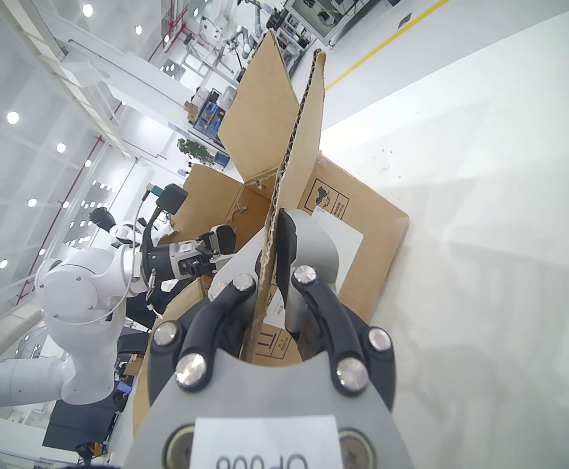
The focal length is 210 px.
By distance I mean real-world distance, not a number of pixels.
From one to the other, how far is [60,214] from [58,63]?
3990 millimetres

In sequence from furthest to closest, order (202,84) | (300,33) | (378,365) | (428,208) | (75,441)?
(202,84)
(300,33)
(75,441)
(428,208)
(378,365)

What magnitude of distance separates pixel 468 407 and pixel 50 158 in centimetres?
807.4

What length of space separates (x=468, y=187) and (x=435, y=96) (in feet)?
0.616

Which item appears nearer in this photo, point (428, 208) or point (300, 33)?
point (428, 208)

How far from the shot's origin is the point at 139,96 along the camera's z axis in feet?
16.229

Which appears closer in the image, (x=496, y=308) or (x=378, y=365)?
(x=378, y=365)

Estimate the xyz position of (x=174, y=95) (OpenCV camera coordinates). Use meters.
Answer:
(-2.513, -3.286, 5.171)

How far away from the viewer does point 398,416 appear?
0.650 feet

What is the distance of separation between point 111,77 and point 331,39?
5.040 meters

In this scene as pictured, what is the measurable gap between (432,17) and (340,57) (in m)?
1.386

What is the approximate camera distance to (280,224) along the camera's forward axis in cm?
11.6

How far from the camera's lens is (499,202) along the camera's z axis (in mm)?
197

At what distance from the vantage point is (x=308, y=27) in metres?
2.929

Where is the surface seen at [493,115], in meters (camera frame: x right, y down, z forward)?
(0.262, -0.135, 0.230)

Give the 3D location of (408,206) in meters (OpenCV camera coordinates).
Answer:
(0.183, -0.029, 0.287)

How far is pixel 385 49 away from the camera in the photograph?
68.01 inches

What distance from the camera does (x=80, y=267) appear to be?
0.919 feet

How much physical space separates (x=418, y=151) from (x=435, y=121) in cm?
5.1

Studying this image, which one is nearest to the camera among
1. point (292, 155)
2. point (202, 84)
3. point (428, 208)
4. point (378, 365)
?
point (378, 365)

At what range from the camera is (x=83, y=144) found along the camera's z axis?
6.030 m

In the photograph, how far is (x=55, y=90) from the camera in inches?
188.40

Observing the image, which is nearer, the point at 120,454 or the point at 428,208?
the point at 428,208
